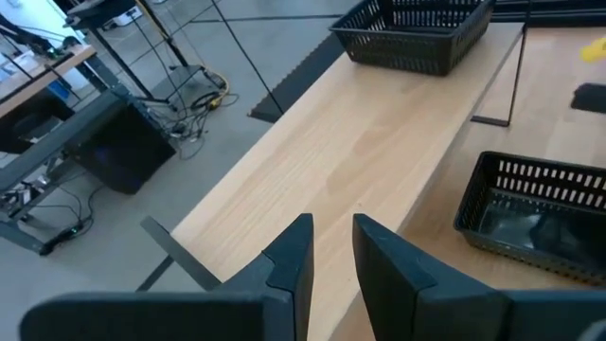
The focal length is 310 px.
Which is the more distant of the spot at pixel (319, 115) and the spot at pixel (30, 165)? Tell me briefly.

I think the spot at pixel (30, 165).

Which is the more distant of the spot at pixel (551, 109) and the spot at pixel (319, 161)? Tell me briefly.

I think the spot at pixel (551, 109).

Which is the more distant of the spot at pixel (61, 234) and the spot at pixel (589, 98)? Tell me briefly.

I think the spot at pixel (61, 234).

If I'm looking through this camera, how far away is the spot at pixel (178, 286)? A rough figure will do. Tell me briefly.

Around 1601 millimeters.

